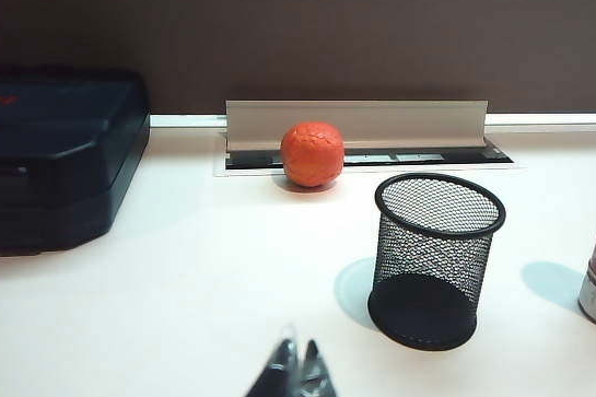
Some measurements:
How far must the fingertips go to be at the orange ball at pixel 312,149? about 0.427m
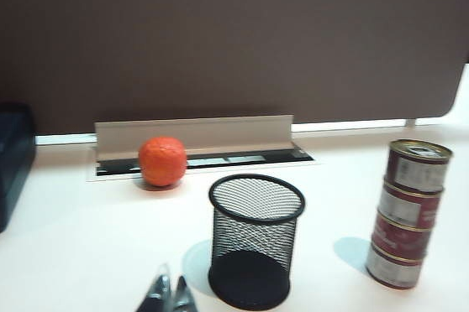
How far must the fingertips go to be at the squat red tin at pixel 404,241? about 0.342m
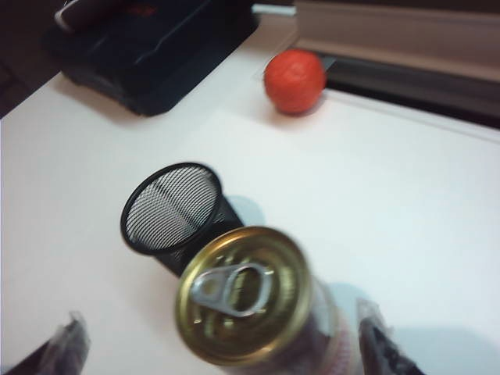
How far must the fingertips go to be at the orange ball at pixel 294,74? about 0.349m
